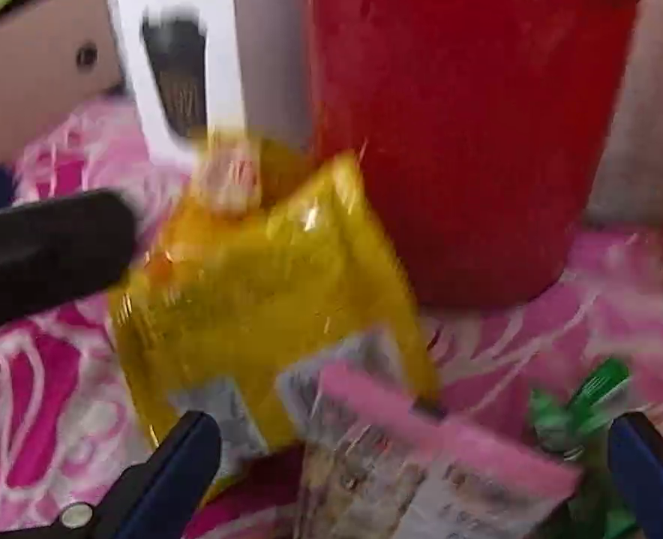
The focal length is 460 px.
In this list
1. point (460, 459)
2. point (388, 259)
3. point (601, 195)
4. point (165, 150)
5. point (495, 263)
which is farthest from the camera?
point (165, 150)

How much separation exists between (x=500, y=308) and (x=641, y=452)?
11.5 centimetres

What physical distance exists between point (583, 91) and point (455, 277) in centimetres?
8.9

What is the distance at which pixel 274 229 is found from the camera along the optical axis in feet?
0.479

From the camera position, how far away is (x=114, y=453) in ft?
0.513

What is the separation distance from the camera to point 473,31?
123mm

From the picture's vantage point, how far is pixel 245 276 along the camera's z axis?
0.137 meters

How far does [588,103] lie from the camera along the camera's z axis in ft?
0.442

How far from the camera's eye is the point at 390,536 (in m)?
0.097

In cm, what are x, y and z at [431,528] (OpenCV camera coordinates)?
(2.2, 6.2, 9.6)

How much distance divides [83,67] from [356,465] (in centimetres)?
42.5

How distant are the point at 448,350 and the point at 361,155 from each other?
0.271 feet

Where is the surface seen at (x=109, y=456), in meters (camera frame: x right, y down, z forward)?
(-0.090, 0.070, 0.156)

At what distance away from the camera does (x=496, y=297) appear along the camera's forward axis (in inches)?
7.34

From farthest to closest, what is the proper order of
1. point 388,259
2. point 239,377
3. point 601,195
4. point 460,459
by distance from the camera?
point 601,195, point 388,259, point 239,377, point 460,459

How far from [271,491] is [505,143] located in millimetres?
143

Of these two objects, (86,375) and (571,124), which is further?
(86,375)

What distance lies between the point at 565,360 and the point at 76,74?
1.460 feet

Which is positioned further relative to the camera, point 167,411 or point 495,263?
point 495,263

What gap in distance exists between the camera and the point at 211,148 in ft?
0.653

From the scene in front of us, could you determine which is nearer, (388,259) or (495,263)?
(388,259)

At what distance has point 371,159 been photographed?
0.542 ft

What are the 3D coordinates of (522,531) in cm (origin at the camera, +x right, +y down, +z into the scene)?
(4.5, 6.6, 9.4)
